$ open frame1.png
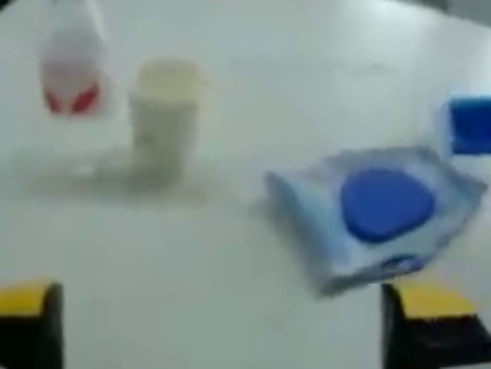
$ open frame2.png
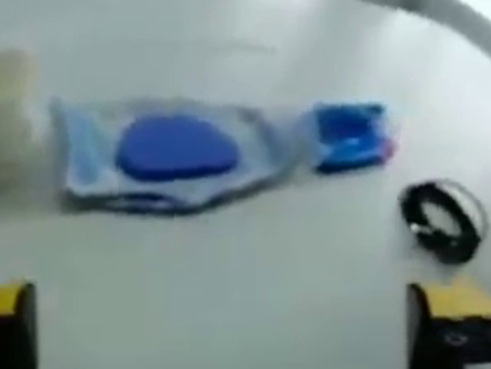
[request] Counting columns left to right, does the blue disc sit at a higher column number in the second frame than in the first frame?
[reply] No
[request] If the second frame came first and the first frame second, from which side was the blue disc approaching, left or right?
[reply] Left
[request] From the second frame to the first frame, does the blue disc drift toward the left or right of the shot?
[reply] Right
